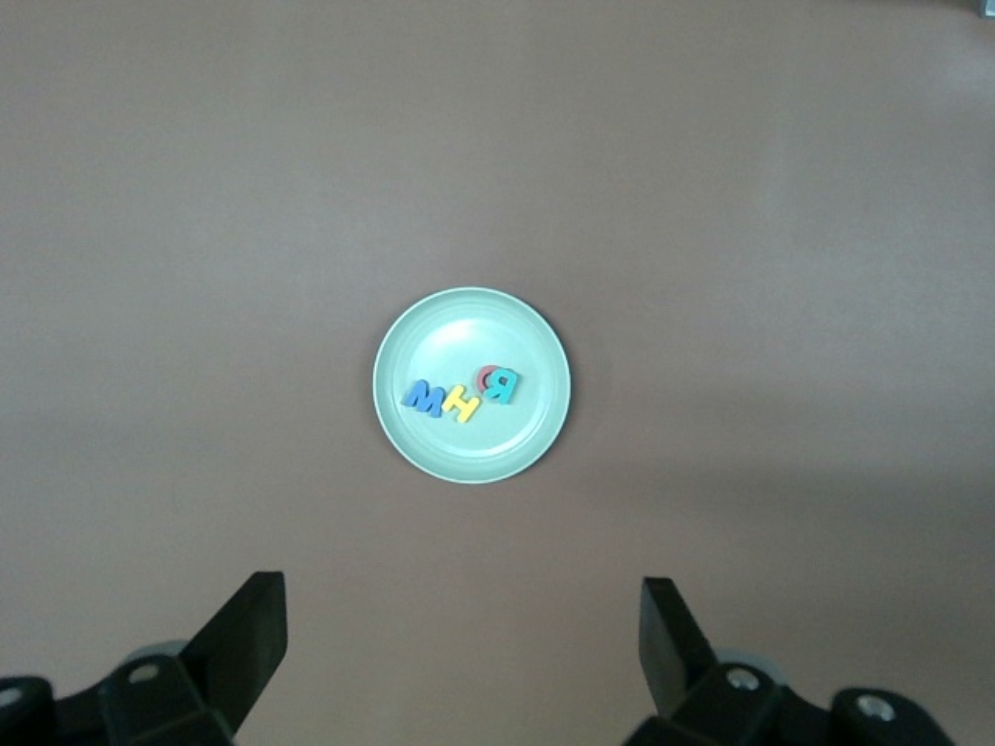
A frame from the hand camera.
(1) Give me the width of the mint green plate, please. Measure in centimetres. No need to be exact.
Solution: 20 cm
